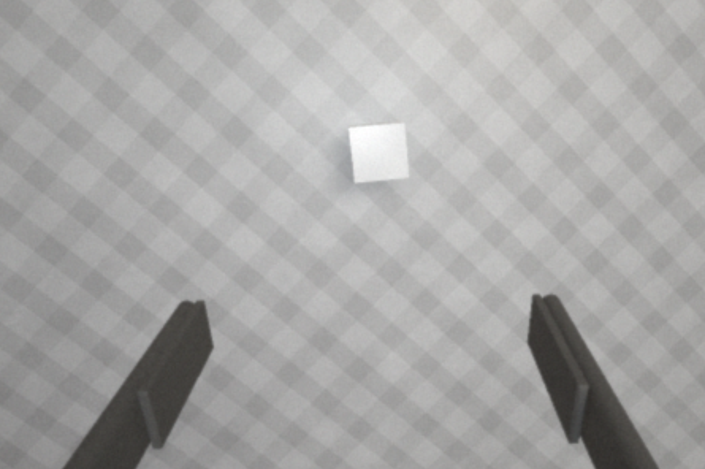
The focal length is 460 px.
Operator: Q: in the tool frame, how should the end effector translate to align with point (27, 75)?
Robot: The gripper is lined up with point (27, 75) once it moves 9.0 inches to the left and 1.1 inches up.
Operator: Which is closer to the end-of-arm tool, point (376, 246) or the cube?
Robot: Of point (376, 246) and the cube, the fingers are closer to the cube.
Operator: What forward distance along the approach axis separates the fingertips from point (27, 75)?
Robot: The along-axis distance from the fingertips to point (27, 75) works out to 8.5 inches.
